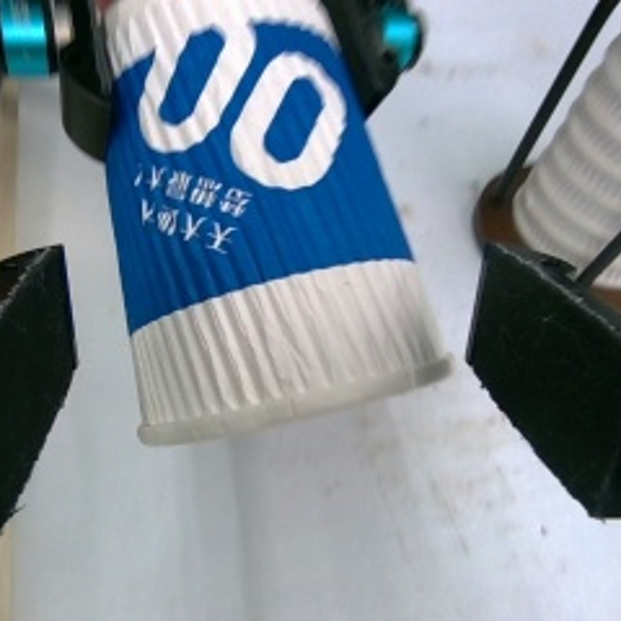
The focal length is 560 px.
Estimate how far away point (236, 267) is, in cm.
10.4
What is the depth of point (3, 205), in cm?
30.2
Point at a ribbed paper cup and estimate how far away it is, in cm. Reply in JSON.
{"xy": [283, 329], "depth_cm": 10.0}
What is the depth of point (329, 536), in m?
0.210
